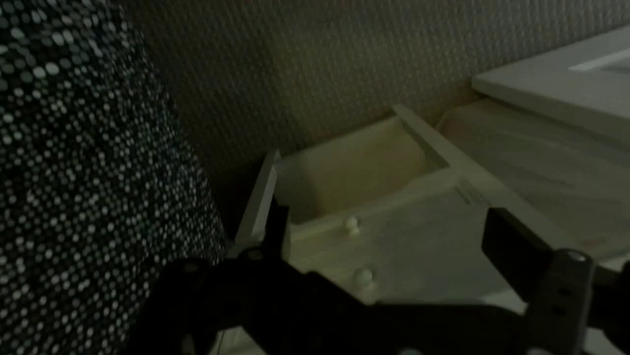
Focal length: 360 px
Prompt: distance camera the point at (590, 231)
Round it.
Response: 46 cm

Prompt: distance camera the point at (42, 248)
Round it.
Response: 26 cm

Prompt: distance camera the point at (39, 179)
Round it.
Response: 27 cm

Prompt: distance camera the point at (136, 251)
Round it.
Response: 31 cm

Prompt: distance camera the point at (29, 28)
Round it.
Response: 28 cm

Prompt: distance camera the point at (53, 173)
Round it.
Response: 28 cm

